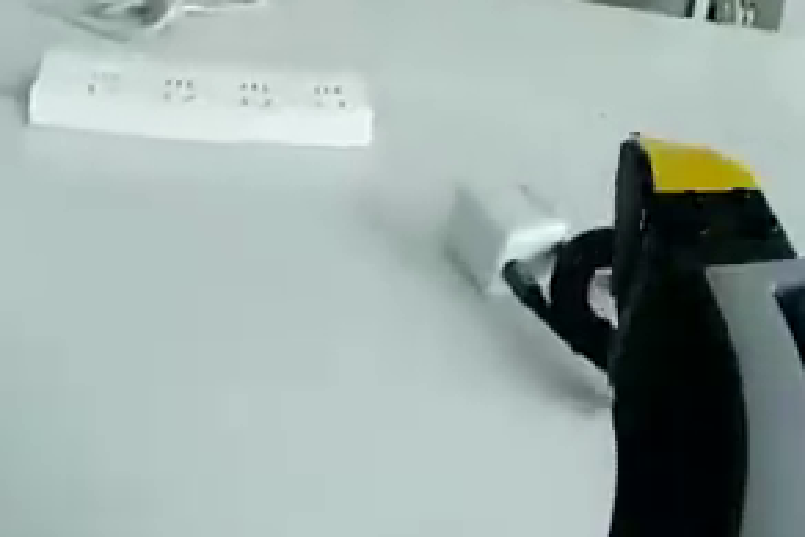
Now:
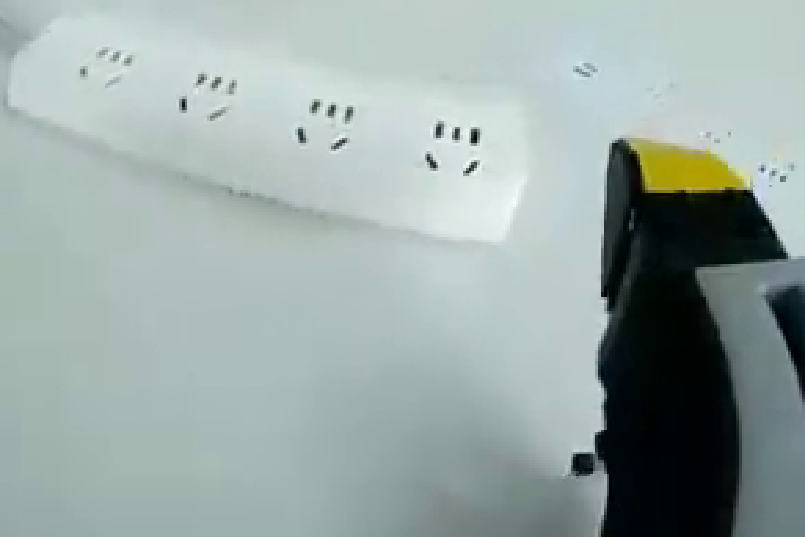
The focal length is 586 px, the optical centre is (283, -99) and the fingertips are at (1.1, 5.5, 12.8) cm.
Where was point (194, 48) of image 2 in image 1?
[152, 66]
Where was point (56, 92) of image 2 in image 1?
[73, 102]
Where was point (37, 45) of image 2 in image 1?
[41, 72]
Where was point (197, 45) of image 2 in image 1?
[152, 68]
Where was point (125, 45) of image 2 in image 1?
[106, 67]
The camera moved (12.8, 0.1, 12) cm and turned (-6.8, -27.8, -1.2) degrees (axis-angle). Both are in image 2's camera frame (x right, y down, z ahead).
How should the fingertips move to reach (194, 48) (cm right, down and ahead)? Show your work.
In image 1: (152, 66)
Lens distortion: small
Without the rotation = (152, 66) rotated by (6.8, 27.8, 1.2) degrees = (439, -7)
Shift in x = 439 - 194 = 245 px
Pixels from centre = 439 - 283 = 156 px
Depth = (focal length × move right - pixels from centre × move ahead) / shift = (586 × 12.8 - 156 × 12) / 245 = (7500.8 - 1872) / 245 = 5628.8 / 245 = 23.0 cm
Right of the camera ≈ -3.6 cm
Down from the camera ≈ 6.0 cm
From the fingertips = (right, down, depth) - fingertips = (-3.6, 6.0, 23.0) - (1.1, 5.5, 12.8) = (-4.7, 0.5, 10.2) cm
Would closing now pinch that exact spot? no
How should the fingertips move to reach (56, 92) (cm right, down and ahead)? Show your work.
In image 1: (73, 102)
Lens distortion: noticeable, but triangulation still works here
Without the rotation = (73, 102) rotated by (6.8, 27.8, 1.2) degrees = (365, 17)
Shift in x = 365 - 56 = 309 px
Pixels from centre = 365 - 283 = 82 px
Depth = (focal length × move right - pixels from centre × move ahead) / shift = (586 × 12.8 - 82 × 12) / 309 = (7500.8 - 984) / 309 = 6516.8 / 309 = 21.1 cm
Right of the camera ≈ -9.0 cm
Down from the camera ≈ 7.6 cm
From the fingertips = (right, down, depth) - fingertips = (-9.0, 7.6, 21.1) - (1.1, 5.5, 12.8) = (-10.1, 2.1, 8.3) cm
Would closing now pinch that exact spot? no
